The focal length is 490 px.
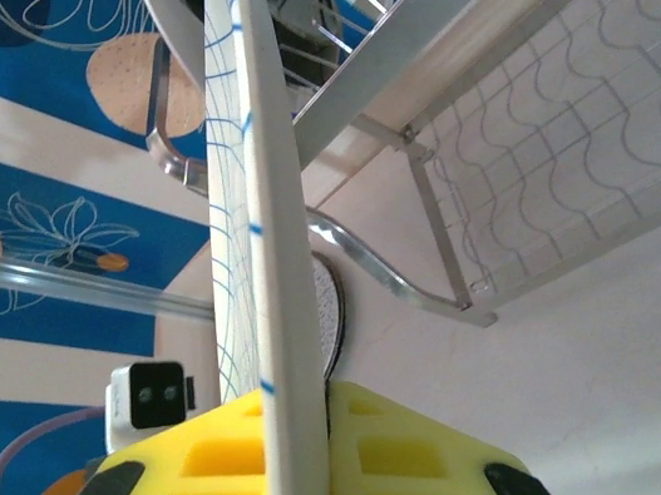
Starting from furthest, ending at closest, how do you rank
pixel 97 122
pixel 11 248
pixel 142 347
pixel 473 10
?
pixel 142 347
pixel 11 248
pixel 97 122
pixel 473 10

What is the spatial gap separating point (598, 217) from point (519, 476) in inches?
18.62

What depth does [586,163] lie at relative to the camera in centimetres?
49.3

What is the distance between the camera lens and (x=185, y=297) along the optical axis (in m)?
1.10

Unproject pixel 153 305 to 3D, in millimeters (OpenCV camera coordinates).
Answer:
(-386, 125, 1060)

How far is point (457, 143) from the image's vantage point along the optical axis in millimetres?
631

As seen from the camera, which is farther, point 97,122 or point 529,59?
point 97,122

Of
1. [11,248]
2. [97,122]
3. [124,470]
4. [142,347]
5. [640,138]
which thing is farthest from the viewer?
[142,347]

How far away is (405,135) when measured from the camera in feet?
2.22

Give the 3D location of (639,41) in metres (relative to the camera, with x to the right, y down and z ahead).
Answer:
(0.297, -0.199, 0.479)

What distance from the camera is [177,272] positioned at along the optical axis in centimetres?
102.4

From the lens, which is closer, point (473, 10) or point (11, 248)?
point (473, 10)

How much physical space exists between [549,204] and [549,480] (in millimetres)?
269

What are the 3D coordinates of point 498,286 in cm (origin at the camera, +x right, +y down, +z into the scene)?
(18.0, 4.1, 54.0)

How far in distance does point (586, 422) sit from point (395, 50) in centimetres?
39.5

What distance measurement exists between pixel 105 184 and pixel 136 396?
57.7 centimetres

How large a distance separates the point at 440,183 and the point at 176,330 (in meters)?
0.70

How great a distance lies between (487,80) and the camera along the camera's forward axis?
61.5 cm

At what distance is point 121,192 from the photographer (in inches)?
31.52

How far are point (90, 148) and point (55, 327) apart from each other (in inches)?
15.63

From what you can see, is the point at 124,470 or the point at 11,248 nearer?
the point at 124,470

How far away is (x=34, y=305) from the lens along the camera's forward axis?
910mm

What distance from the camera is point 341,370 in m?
0.75
